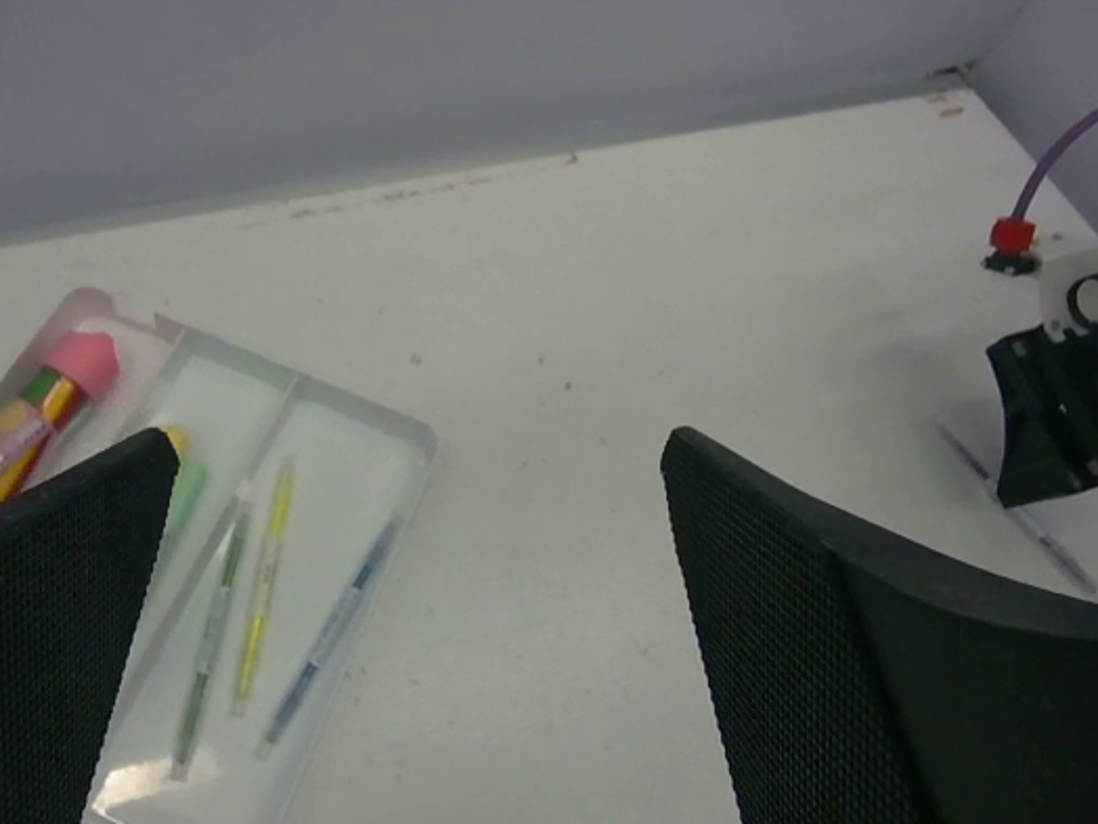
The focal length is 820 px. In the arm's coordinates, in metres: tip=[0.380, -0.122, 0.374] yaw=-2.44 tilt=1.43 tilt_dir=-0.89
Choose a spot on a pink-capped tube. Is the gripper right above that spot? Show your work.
Pink-capped tube: at (32, 416)
Spot straight below the gripper: (359, 756)
Gap right in the picture ≈ -0.202 m
Gap up in the picture ≈ 0.170 m
Picture right, in the arm's axes = (cos(yaw), sin(yaw)) = (cos(-2.44), sin(-2.44)) = (-0.764, -0.645)
Picture up, in the arm's axes = (-sin(yaw), cos(yaw)) = (0.645, -0.764)
Move = gap right × picture right + gap up × picture up = -0.202 × (-0.764, -0.645) + 0.170 × (0.645, -0.764) = (0.264, 0.000) m
Goal = tip + move = (0.380, -0.122) + (0.264, 0.000) = (0.644, -0.122) m
Length of the move = √(0.264² + 0.000²) = 0.264 m
Lined up (within 0.02 m)? 0.264 ≥ 0.02, so no
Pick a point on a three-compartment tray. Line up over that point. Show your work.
Three-compartment tray: at (235, 401)
Spot straight below the gripper: (359, 756)
Gap right in the picture ≈ -0.093 m
Gap up in the picture ≈ 0.209 m
Picture right, in the arm's axes = (cos(yaw), sin(yaw)) = (cos(-2.44), sin(-2.44)) = (-0.764, -0.645)
Picture up, in the arm's axes = (-sin(yaw), cos(yaw)) = (0.645, -0.764)
Move = gap right × picture right + gap up × picture up = -0.093 × (-0.764, -0.645) + 0.209 × (0.645, -0.764) = (0.206, -0.100) m
Goal = tip + move = (0.380, -0.122) + (0.206, -0.100) = (0.586, -0.222) m
Length of the move = √(0.206² + (-0.100)²) = 0.229 m
Lined up before the move (within 0.02 m)? 0.229 ≥ 0.02, so no
